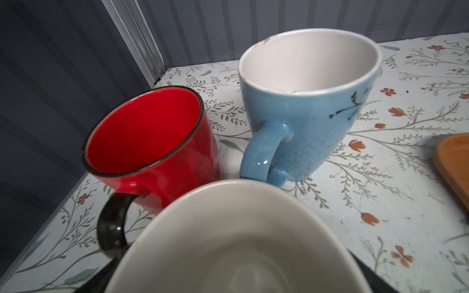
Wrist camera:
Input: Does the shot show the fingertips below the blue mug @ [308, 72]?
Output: Yes.
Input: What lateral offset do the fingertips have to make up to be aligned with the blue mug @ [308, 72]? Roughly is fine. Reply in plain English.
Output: Measured sideways from the fingers, the position of the blue mug @ [308, 72] is 0.06 m right.
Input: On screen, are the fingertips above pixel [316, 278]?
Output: Yes.
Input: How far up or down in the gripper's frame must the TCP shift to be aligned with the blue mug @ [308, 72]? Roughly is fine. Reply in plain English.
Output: The gripper's vertical error to the blue mug @ [308, 72], expressed in its own frame, is 0.08 m up.
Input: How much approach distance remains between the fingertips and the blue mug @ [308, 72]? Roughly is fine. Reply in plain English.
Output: Projected onto the approach axis, the distance from the fingertips to the blue mug @ [308, 72] comes to 0.08 m.
